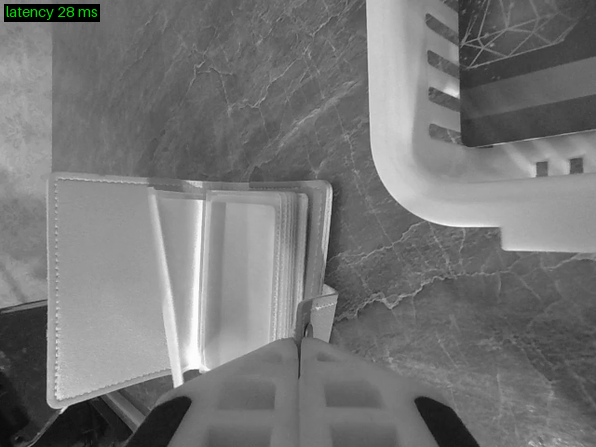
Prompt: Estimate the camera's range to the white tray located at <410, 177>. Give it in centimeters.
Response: about 8.1cm

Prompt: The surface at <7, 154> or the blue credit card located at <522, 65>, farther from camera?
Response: the surface at <7, 154>

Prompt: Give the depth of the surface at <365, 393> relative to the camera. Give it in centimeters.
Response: about 7.2cm

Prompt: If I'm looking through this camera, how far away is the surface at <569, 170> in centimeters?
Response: about 9.2cm

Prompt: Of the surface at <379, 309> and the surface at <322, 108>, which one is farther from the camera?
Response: the surface at <322, 108>

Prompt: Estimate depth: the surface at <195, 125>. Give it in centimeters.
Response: about 23.3cm

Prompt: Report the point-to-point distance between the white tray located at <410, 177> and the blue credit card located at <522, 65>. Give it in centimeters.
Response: about 4.5cm

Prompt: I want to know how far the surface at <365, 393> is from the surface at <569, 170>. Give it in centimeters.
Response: about 7.6cm

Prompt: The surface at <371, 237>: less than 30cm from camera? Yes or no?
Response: yes

